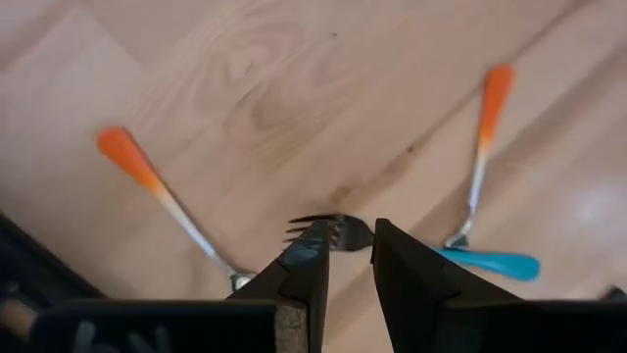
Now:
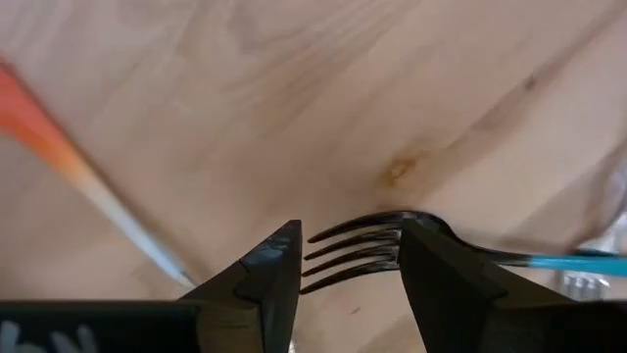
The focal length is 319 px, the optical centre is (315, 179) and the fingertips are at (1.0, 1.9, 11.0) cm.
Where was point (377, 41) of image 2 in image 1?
[329, 125]
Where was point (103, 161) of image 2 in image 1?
[174, 187]
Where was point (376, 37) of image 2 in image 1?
[328, 123]
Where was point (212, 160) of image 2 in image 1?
[234, 187]
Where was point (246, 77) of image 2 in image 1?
[257, 143]
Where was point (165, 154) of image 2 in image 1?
[209, 183]
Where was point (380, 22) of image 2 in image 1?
[330, 116]
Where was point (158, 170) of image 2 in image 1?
[205, 192]
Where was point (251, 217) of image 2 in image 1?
[254, 219]
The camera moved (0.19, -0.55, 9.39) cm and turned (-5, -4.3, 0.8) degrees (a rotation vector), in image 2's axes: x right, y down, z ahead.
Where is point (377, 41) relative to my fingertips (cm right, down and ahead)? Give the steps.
Same point in image 1: (329, 125)
Lens distortion: small
Without the rotation = (329, 125) rotated by (5, 4.3, -0.8) degrees = (353, 95)
Shift in y = 95 - 41 = 54 px
Pixels from centre = 95 - 179 = -84 px
Depth = (focal length × move down - pixels from centre × move ahead) / shift = (319 × (-0.55) - (-84) × 9.39) / 54 = (-175.45 - (-788.76)) / 54 = 613.31 / 54 = 11.4 cm
Right of the camera = (x - centre x) × depth / focal length = (377 - 315) × 11.4 / 319 = 2.2 cm
Down from the camera = (y - centre y) × depth / focal length = (41 - 179) × 11.4 / 319 = -4.9 cm
From the fingertips = (right, down, depth) - fingertips = (2.2, -4.9, 11.4) - (1.0, 1.9, 11.0) = (1.2, -6.8, 0.4) cm
Would the fingertips close on that exact spot? no
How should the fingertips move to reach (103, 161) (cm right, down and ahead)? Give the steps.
Same point in image 1: (174, 187)
Lens distortion: small
Without the rotation = (174, 187) rotated by (5, 4.3, -0.8) degrees = (202, 161)
Shift in x = 202 - 103 = 99 px
Pixels from centre = 202 - 315 = -113 px
Depth = (focal length × move right - pixels from centre × move ahead) / shift = (319 × 0.19 - (-113) × 9.39) / 99 = (60.61 - (-1061.07)) / 99 = 1121.68 / 99 = 11.3 cm
Right of the camera = (x - centre x) × depth / focal length = (103 - 315) × 11.3 / 319 = -7.5 cm
Down from the camera = (y - centre y) × depth / focal length = (161 - 179) × 11.3 / 319 = -0.6 cm
From the fingertips = (right, down, depth) - fingertips = (-7.5, -0.6, 11.3) - (1.0, 1.9, 11.0) = (-8.5, -2.5, 0.3) cm
Would the fingertips close on that exact spot? no
